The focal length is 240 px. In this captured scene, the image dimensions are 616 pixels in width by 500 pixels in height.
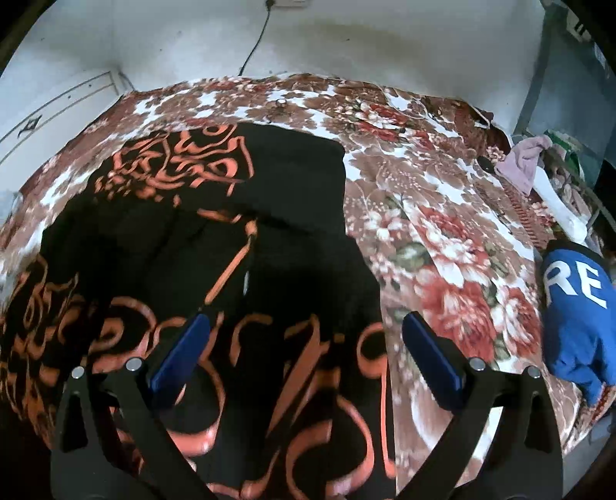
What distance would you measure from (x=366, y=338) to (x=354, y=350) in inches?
0.65

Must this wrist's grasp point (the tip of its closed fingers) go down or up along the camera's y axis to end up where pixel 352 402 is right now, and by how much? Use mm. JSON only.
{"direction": "down", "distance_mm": 78}

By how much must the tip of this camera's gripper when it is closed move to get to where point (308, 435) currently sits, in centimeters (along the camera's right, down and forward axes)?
(0.0, 9.4, 0.1)

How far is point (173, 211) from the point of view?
0.24 metres

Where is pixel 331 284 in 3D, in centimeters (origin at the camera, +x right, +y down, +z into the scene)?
(2.3, 3.2, 22.5)

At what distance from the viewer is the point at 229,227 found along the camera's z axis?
0.26 metres

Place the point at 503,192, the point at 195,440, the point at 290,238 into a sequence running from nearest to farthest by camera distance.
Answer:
the point at 195,440 → the point at 290,238 → the point at 503,192

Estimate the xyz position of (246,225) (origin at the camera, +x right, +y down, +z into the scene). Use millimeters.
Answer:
(-70, -29, 266)

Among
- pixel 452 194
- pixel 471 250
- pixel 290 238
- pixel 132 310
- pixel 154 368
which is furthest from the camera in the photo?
pixel 452 194

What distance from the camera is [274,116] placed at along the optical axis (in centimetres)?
62.0

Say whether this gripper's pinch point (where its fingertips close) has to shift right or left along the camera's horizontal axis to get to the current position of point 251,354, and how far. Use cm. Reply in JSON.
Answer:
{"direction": "left", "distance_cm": 4.6}

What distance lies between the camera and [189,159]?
30.5 centimetres

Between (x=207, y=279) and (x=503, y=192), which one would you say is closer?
(x=207, y=279)

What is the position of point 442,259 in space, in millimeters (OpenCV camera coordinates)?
(196, 11, 304)

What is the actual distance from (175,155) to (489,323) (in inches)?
20.43

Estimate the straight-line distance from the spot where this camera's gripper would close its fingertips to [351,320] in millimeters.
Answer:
84

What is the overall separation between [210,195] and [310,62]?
87.9cm

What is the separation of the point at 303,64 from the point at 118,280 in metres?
1.00

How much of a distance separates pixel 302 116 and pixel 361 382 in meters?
0.69

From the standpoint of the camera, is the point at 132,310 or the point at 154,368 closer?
the point at 154,368

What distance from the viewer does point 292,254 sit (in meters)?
0.25

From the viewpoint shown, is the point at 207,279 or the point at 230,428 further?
the point at 207,279

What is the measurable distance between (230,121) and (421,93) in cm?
80.0

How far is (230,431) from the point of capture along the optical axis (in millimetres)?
127

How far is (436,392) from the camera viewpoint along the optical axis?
6.9cm

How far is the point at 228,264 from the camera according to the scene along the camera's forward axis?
0.756 ft

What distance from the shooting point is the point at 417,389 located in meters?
0.18
